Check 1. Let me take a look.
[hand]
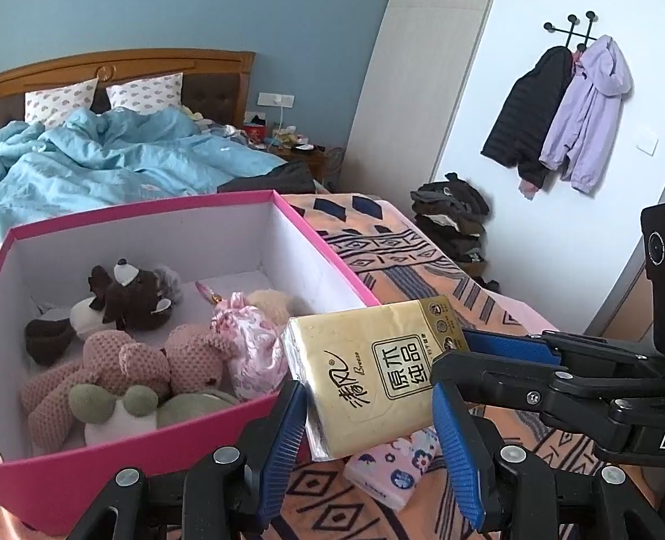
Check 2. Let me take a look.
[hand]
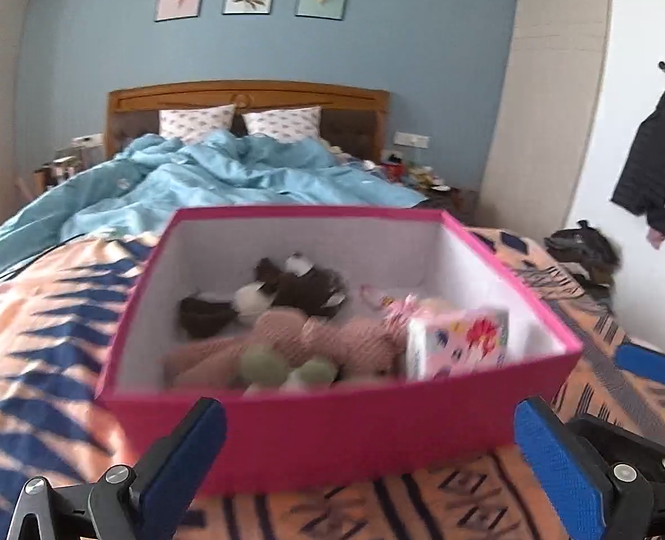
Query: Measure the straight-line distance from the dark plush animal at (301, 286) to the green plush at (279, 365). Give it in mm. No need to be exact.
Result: About 117 millimeters.
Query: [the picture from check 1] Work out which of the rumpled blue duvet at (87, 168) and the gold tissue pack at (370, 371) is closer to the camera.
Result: The gold tissue pack.
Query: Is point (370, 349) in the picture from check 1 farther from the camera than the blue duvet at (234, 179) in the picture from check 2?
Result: No.
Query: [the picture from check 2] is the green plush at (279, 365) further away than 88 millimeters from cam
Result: Yes.
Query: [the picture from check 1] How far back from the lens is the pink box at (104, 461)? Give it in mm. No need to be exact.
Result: About 118 millimeters.
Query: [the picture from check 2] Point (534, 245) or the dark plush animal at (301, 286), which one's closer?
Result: The dark plush animal at (301, 286).
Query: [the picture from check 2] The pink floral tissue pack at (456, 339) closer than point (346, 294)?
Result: Yes.
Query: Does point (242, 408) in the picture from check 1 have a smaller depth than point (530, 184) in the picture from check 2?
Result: Yes.
